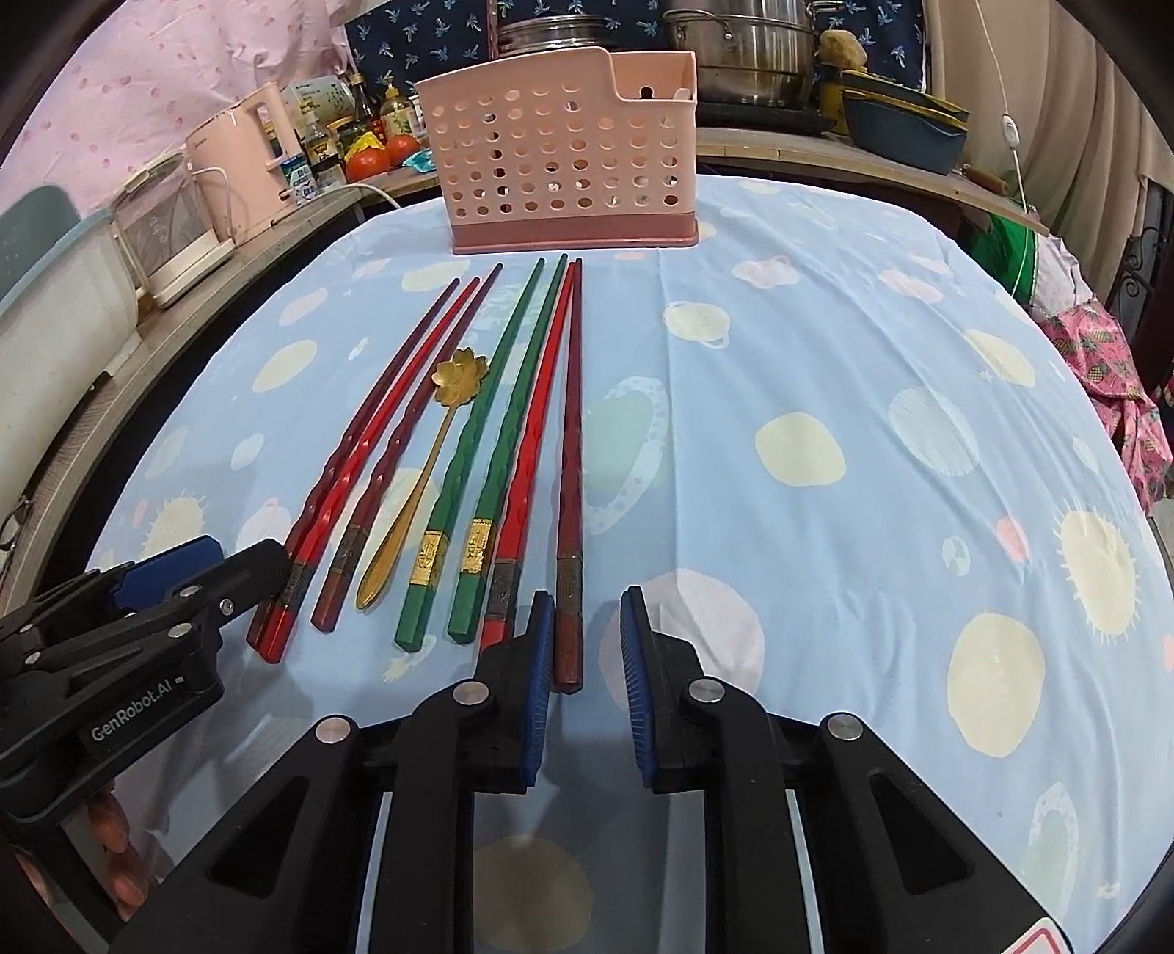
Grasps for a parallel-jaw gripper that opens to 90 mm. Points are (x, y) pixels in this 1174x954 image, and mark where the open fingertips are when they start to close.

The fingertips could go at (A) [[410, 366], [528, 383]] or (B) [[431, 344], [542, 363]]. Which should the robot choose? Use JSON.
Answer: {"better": "A", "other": "slips"}

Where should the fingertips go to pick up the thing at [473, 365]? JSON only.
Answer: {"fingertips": [[421, 366], [512, 383]]}

